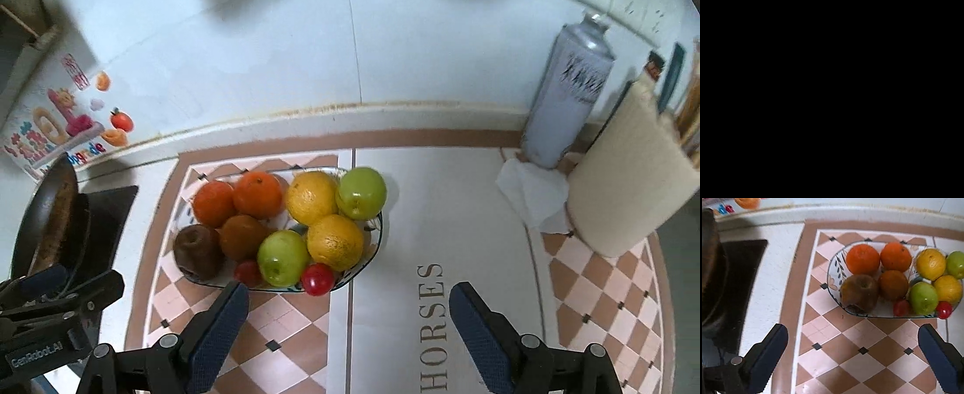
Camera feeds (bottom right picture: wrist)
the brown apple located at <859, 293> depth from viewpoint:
25.8 cm
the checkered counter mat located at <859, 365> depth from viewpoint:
26.9 cm
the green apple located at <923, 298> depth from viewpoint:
25.8 cm
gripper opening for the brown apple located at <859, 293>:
6.2 cm
